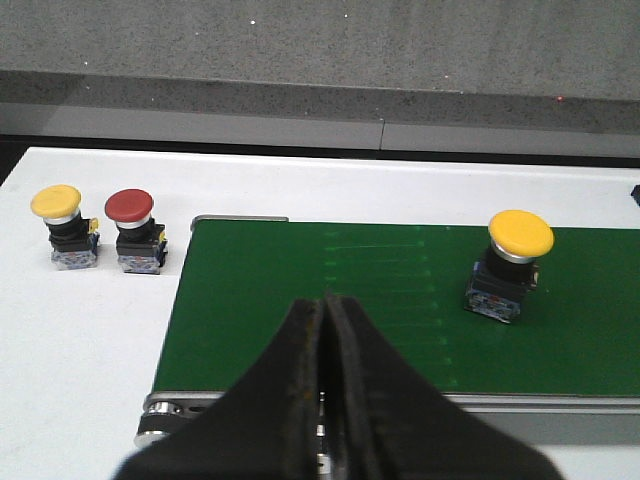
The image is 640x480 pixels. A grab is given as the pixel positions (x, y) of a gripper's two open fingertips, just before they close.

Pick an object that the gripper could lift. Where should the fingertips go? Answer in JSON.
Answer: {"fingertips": [[102, 227], [170, 231]]}

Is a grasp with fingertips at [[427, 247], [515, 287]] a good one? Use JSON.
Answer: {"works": false, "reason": "finger_hits_object"}

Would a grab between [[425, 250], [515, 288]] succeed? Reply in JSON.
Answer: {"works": false, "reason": "slips"}

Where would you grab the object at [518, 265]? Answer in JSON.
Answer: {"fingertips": [[463, 245], [554, 282]]}

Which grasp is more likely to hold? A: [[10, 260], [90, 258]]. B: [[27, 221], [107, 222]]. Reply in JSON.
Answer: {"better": "B", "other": "misses"}

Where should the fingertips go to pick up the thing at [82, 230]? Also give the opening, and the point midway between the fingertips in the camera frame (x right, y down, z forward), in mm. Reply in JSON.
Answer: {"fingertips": [[29, 238], [101, 212]], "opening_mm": 59, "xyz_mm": [-221, 6, 429]}

